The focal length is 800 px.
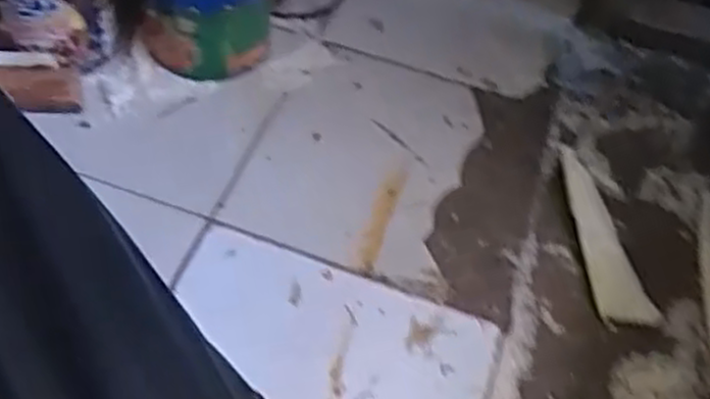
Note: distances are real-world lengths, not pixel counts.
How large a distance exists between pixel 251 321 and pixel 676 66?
2.069 feet

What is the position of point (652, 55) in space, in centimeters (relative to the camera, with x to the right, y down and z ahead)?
(36.0, -17.6, 99.2)

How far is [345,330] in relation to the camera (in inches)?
28.16

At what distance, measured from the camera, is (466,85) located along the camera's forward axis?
3.033 ft

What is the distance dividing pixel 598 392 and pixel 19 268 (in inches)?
19.57

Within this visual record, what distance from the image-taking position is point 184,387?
528 mm

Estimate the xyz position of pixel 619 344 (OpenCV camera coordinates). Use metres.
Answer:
(0.241, 0.132, 0.759)

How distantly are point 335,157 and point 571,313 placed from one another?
10.90 inches

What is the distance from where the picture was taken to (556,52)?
3.227 ft

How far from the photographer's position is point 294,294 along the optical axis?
73.1cm

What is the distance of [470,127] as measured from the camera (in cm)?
88.8

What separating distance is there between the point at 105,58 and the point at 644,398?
0.635m

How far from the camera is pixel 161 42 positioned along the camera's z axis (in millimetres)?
852

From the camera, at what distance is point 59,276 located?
1.851 feet

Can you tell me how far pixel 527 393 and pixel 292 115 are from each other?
0.368 metres

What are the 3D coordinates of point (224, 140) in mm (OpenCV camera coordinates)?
(-136, -62, 821)

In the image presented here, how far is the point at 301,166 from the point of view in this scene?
82.1 cm

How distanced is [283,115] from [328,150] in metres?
0.066

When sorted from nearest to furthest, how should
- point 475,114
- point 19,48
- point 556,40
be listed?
1. point 19,48
2. point 475,114
3. point 556,40

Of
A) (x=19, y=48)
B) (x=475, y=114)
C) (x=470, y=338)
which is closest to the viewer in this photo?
(x=470, y=338)

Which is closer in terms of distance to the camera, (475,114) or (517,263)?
(517,263)

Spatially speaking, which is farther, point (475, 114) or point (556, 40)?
point (556, 40)

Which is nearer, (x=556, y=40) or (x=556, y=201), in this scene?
(x=556, y=201)
